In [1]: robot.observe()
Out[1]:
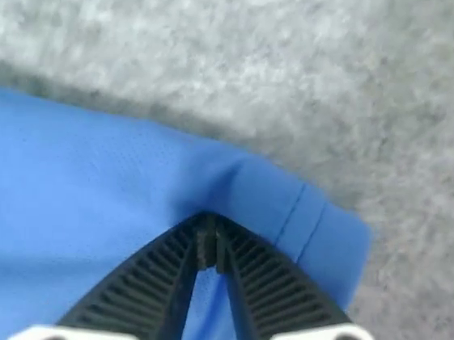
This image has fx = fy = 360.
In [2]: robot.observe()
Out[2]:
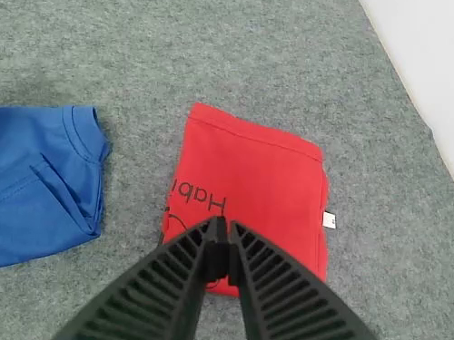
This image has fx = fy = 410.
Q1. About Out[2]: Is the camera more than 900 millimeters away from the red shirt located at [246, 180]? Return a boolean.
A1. false

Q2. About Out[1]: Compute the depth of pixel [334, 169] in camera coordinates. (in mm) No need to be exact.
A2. 114 millimeters

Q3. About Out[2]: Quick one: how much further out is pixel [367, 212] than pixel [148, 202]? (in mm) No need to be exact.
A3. 66 millimeters

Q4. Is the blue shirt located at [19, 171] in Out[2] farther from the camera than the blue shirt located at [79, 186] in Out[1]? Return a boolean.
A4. true

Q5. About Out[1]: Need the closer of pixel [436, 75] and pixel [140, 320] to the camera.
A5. pixel [140, 320]

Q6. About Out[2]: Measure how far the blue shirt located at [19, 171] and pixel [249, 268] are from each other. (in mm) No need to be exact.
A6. 281 millimeters

